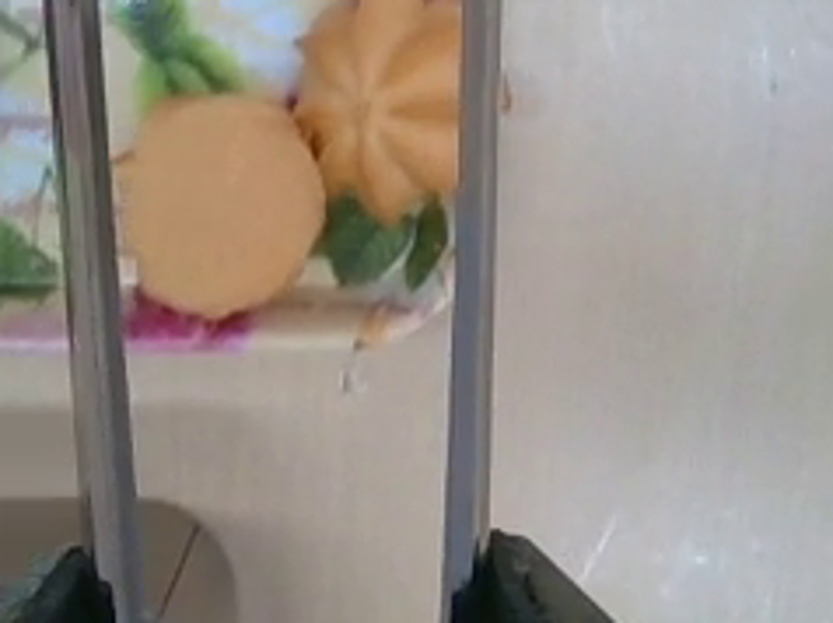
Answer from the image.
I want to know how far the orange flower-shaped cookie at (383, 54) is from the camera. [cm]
24.6 cm
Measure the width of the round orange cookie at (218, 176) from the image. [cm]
3.7 cm
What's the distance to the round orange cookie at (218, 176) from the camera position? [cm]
25.4 cm
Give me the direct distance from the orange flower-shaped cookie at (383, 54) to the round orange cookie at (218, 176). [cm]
3.7 cm
